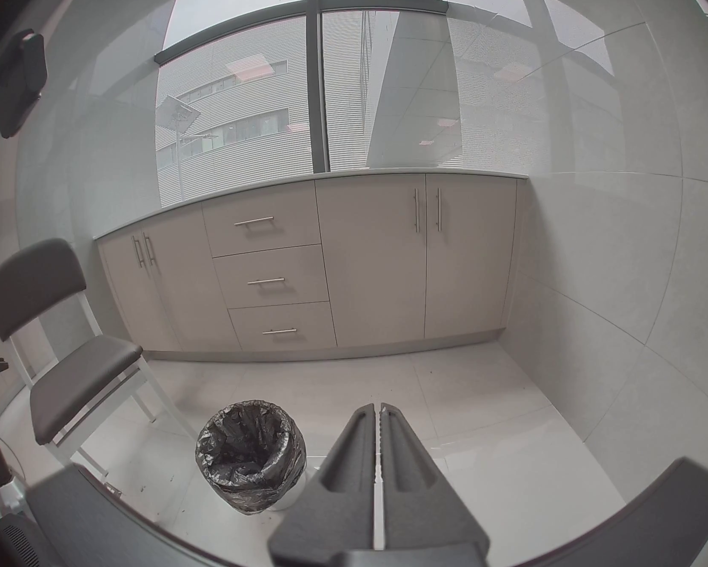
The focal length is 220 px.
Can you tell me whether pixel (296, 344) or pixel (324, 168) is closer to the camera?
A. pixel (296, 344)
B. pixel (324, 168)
A.
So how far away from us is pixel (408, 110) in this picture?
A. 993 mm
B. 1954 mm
A.
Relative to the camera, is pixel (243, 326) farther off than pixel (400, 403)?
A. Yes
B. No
A.
